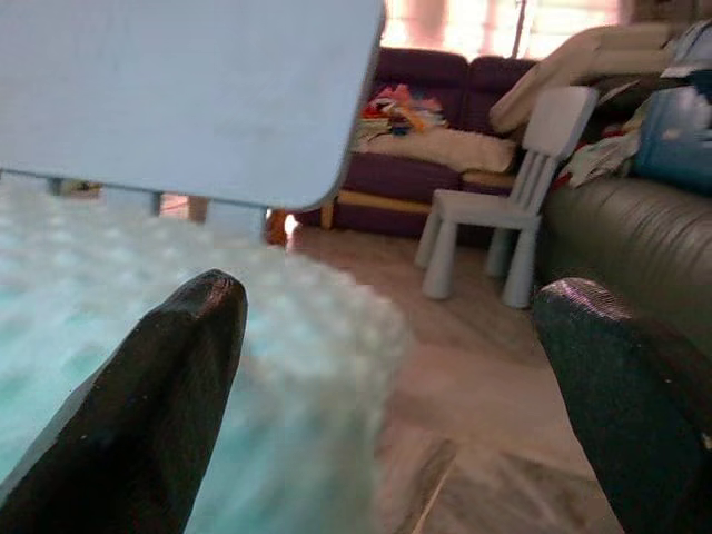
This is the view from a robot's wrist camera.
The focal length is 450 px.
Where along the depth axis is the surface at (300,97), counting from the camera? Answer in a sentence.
The surface at (300,97) sits about 32.3 cm away.
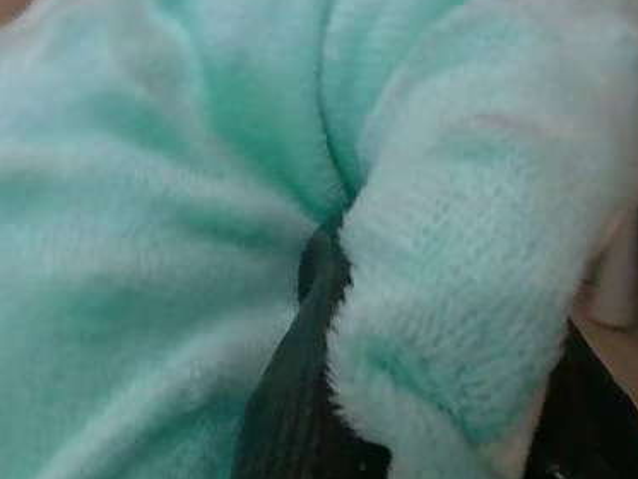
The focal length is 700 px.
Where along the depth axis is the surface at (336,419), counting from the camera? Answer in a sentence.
The surface at (336,419) sits about 6.0 cm away.
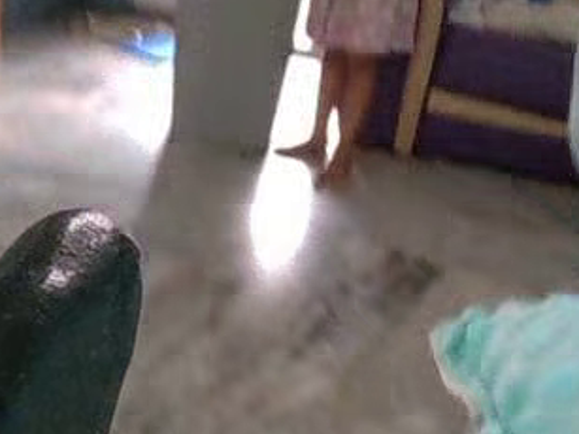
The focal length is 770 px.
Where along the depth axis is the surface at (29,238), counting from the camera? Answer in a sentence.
The surface at (29,238) sits about 9.8 cm away.
